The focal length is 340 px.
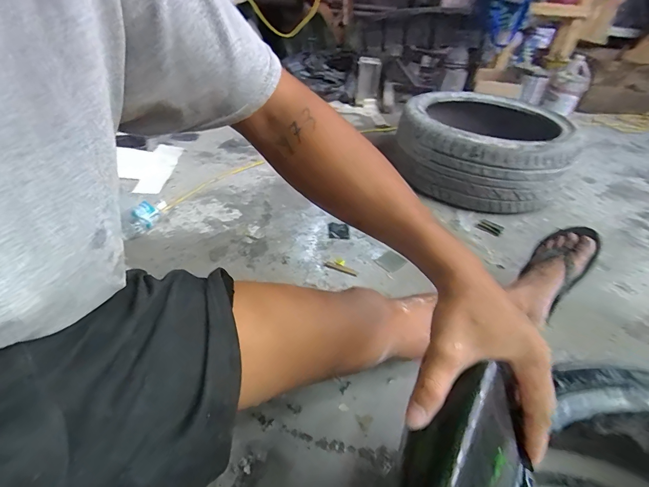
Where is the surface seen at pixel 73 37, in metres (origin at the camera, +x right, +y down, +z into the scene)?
(-0.134, -0.110, 0.184)

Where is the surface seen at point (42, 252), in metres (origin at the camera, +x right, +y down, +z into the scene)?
(-0.181, 0.006, 0.221)

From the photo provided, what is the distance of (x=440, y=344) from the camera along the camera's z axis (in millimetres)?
268

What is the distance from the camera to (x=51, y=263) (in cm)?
22.7

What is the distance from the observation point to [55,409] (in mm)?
266

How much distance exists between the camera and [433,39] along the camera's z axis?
2.03 meters

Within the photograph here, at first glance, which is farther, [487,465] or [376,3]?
[376,3]

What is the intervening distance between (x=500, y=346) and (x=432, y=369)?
0.06 meters

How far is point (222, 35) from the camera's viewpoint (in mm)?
244

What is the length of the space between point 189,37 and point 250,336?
0.32 metres

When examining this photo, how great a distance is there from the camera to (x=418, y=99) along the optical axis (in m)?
1.32

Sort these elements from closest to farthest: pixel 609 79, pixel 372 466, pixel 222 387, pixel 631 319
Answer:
pixel 222 387
pixel 372 466
pixel 631 319
pixel 609 79

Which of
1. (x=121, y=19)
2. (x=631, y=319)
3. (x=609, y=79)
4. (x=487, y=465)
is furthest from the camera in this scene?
(x=609, y=79)

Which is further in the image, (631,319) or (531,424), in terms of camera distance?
(631,319)

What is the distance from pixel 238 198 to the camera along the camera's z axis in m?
1.09

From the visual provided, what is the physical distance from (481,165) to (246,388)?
35.13 inches

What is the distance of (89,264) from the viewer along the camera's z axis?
0.26 meters

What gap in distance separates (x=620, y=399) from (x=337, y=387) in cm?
40.1

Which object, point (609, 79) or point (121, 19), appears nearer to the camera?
point (121, 19)

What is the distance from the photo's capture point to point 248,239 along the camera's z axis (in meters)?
0.93

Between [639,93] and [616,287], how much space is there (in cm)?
166.3

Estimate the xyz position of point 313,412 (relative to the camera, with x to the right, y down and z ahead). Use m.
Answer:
(-0.018, 0.288, 0.584)

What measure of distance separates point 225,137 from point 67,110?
134.3 centimetres
